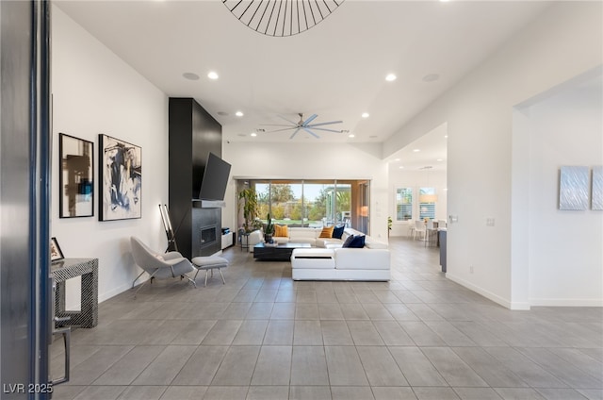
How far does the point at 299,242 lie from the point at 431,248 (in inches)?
182

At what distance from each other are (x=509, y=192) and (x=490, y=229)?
2.12ft

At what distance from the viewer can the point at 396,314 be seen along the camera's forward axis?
144 inches

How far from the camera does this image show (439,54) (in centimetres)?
407

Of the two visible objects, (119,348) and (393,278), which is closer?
(119,348)

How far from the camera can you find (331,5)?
309cm

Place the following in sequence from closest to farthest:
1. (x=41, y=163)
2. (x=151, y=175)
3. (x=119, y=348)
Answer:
(x=41, y=163) < (x=119, y=348) < (x=151, y=175)

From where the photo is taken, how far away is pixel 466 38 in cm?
369

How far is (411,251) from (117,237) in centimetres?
761

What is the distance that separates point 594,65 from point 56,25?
18.3ft

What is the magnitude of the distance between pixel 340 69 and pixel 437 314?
3833 mm

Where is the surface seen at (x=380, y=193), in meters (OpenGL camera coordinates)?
(2.73, 0.21, -9.97)

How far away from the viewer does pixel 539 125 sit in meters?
3.93

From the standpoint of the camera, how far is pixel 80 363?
2496mm

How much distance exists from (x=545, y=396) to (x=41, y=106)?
132 inches

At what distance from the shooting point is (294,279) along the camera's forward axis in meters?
5.20

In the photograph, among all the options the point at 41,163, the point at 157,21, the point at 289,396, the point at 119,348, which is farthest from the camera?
the point at 157,21

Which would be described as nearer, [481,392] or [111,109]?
[481,392]

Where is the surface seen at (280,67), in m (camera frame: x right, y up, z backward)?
(-0.33, 2.09, -4.52)

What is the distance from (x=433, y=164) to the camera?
11.3m

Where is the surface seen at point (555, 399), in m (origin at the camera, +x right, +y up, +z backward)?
(1.85, -1.45, -2.09)

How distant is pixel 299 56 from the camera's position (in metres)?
4.18

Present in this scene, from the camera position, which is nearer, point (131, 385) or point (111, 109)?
point (131, 385)
